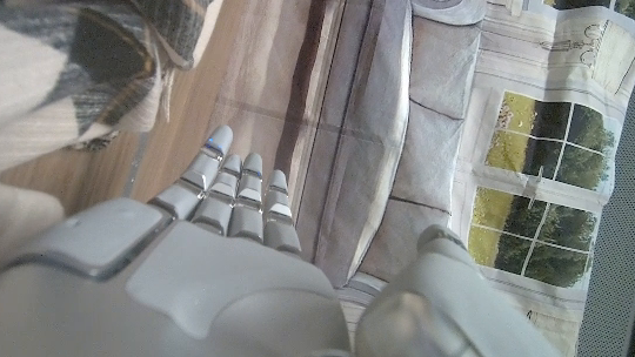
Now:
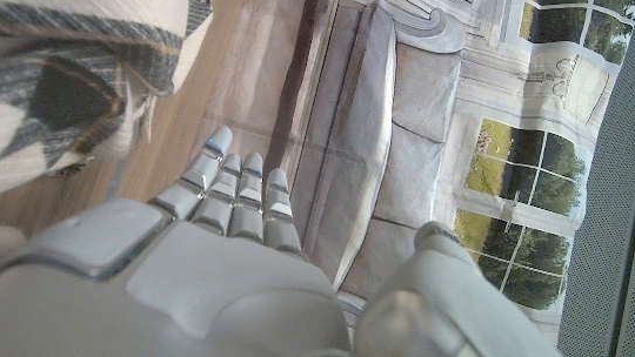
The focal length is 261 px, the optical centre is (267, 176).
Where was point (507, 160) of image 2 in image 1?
[530, 134]
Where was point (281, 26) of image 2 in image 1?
[292, 4]
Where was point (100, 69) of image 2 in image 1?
[131, 27]
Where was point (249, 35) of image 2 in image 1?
[260, 15]
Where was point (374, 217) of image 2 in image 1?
[392, 197]
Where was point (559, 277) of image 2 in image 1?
[585, 254]
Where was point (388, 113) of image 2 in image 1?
[405, 90]
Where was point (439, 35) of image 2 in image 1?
[457, 6]
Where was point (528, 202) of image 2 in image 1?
[553, 177]
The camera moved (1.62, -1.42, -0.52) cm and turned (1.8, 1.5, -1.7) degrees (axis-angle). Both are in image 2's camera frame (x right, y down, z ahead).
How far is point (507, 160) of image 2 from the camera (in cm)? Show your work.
In image 1: (530, 134)
Lens distortion: small
Without the rotation = (530, 134) rotated by (-1.8, -1.5, 1.7) degrees = (517, 151)
Disparity in x = 517 - 507 = 10 px
Pixels from centre = 517 - 267 = 250 px
Depth = (focal length × move right - pixels from centre × move ahead) / disparity = (261 × 1.62 - 250 × (-0.52)) / 10 = (422.82 - (-130)) / 10 = 552.82 / 10 = 55.3 cm
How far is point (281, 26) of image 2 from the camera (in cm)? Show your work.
In image 1: (292, 4)
Lens distortion: small, but non-square pixels can throw off triangulation
Depth by eye ≈ 55.1 cm
